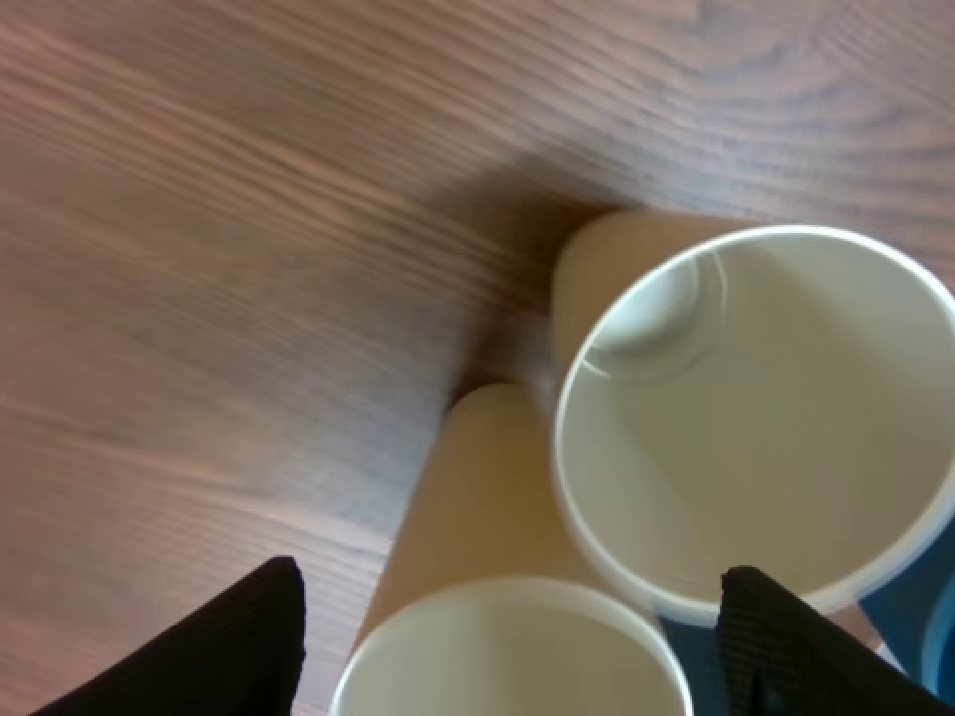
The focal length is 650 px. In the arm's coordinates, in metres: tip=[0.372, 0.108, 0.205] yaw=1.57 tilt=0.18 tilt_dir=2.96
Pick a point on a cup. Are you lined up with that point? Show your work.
Cup: pixel (774, 406)
Where the gripper would land: (501, 308)
Error right in the image ≈ 0.090 m
Error up in the image ≈ -0.014 m
Image right, in the arm's axes = (cos(yaw), sin(yaw)) = (cos(1.57), sin(1.57)) = (0.001, 1.000)
Image up, in the arm's axes = (-sin(yaw), cos(yaw)) = (-1.000, 0.001)
Move = error right × image right + error up × image up = 0.090 × (0.001, 1.000) + (-0.014) × (-1.000, 0.001) = (0.014, 0.090) m
Goal = tip + move = (0.372, 0.108) + (0.014, 0.090) = (0.386, 0.198) m
Distance to move = √(0.014² + 0.090²) = 0.091 m
Lined up (within 0.02 m)? 0.091 ≥ 0.02, so no
